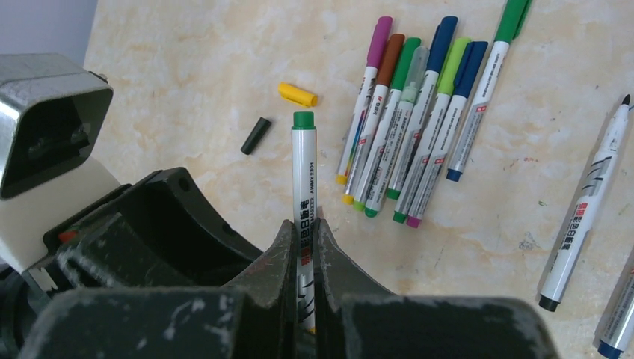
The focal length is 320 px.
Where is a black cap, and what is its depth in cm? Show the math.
Location: (262, 125)
Edge pixels: (243, 153), (266, 119)
Span in the image = √((266 - 243)² + (153 - 119)²) = 41 px
True span ≈ 4.1 cm
Depth = focal length · true span / span in the image = 320 · 4.1 / 41 = 32.0 cm
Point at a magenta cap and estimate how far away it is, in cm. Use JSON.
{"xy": [383, 25], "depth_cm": 26.1}
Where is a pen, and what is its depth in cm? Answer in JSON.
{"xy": [505, 30], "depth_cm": 21.7}
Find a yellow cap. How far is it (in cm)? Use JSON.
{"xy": [294, 95], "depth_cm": 29.9}
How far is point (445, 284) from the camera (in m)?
0.230
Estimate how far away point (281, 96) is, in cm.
31.3
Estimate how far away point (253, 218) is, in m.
0.322
